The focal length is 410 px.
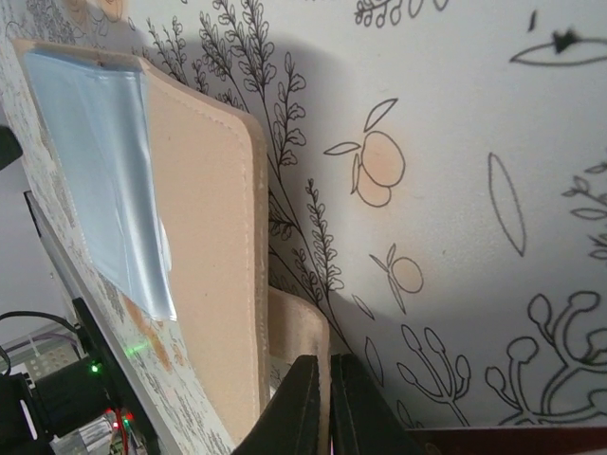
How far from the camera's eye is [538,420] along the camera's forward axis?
0.059 metres

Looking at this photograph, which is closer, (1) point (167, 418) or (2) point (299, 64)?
(2) point (299, 64)

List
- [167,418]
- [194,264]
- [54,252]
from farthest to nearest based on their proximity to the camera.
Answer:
[54,252], [167,418], [194,264]

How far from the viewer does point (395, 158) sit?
0.064 meters

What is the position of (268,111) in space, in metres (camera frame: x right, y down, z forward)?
(-0.007, -0.024, 0.086)

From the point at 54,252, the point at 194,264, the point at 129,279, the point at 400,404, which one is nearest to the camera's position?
the point at 400,404

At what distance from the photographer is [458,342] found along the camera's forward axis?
0.217 ft

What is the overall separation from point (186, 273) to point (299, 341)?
1.69 inches

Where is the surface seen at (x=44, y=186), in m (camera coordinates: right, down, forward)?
(-0.263, -0.042, 0.424)

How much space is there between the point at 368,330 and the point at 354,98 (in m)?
0.046

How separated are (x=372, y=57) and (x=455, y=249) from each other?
0.105 ft

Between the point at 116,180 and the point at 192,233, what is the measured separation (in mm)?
43

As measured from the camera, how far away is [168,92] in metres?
0.100

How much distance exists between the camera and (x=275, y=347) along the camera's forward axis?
10.4cm

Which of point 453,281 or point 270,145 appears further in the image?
point 270,145

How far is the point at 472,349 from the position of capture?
64 mm

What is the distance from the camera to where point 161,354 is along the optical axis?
25.2 cm

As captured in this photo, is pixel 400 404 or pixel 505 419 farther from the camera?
pixel 400 404

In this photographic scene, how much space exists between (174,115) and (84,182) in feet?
0.266

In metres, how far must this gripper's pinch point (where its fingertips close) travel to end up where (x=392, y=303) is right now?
0.029

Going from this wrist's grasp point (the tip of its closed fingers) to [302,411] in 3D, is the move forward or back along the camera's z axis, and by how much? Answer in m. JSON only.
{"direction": "back", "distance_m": 0.029}

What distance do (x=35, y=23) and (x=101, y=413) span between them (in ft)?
1.187

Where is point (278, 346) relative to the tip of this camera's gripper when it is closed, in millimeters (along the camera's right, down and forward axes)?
(-13, -5, 9)

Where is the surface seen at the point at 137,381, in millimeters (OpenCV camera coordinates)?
(-150, 139, 372)

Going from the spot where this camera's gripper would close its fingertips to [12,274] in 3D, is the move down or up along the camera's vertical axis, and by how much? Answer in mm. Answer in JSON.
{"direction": "down", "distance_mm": 37}

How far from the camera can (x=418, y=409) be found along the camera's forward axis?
8.0 cm

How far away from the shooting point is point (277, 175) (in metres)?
0.092
